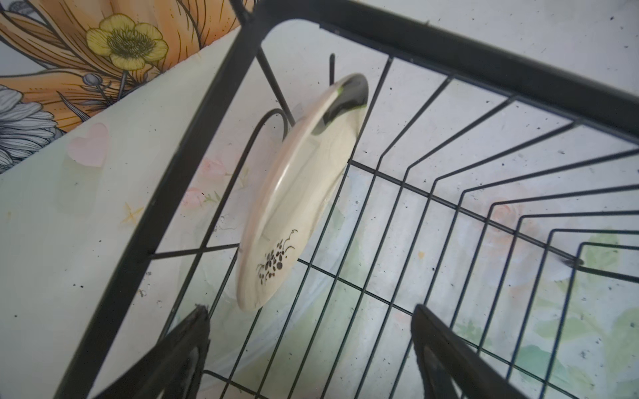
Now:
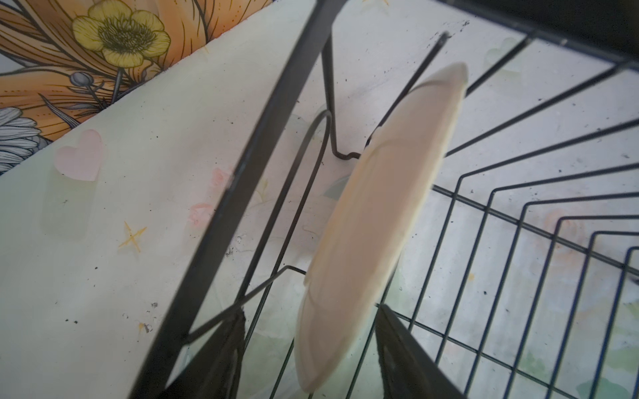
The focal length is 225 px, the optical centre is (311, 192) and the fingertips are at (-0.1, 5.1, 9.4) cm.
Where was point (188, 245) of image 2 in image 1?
[178, 223]
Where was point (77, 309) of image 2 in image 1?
[83, 276]
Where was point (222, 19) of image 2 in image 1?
[213, 29]
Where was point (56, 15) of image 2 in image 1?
[73, 27]
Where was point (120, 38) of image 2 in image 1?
[125, 45]
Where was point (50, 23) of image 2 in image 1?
[68, 34]
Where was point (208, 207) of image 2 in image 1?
[197, 190]
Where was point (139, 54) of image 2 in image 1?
[141, 59]
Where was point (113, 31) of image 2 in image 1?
[120, 39]
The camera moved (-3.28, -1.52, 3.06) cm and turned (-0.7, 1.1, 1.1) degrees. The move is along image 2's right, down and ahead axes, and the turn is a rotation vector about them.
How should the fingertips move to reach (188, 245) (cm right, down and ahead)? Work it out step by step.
Match in image 1: (178, 223)
Lens distortion: small
Corrected for the turn = (178, 223) rotated by (0.7, -1.1, -1.1) degrees = (173, 223)
Shift in y = 223 − 245 = -22 px
Pixels from centre = 223 − 192 = 31 px
Depth = (focal length × move down − pixels from centre × move ahead) ÷ shift = (225 × (-1.52) − 31 × 3.06) ÷ (-22) = (-342 − 94.86) ÷ (-22) = -436.86 ÷ (-22) = 19.9 cm
Right of the camera ≈ -10.9 cm
Down from the camera ≈ 4.4 cm
Offset = (right, down, depth) − fingertips = (-10.9, 4.4, 19.9) − (-0.1, 5.1, 9.4) = (-10.8, -0.7, 10.5) cm
Between the fingers? no
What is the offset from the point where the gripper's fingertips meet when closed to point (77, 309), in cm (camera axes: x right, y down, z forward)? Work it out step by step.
Match in image 1: (83, 276)
Lens distortion: small
Corrected for the turn = (83, 276) rotated by (0.7, -1.1, -1.1) degrees = (77, 279)
Shift in y = 279 − 309 = -30 px
Pixels from centre = 279 − 192 = 87 px
Depth = (focal length × move down − pixels from centre × move ahead) ÷ shift = (225 × (-1.52) − 87 × 3.06) ÷ (-30) = (-342 − 266.22) ÷ (-30) = -608.22 ÷ (-30) = 20.3 cm
Right of the camera ≈ -21.2 cm
Down from the camera ≈ 10.0 cm
Offset = (right, down, depth) − fingertips = (-21.2, 10.0, 20.3) − (-0.1, 5.1, 9.4) = (-21.1, 4.9, 10.9) cm
Between the fingers? no
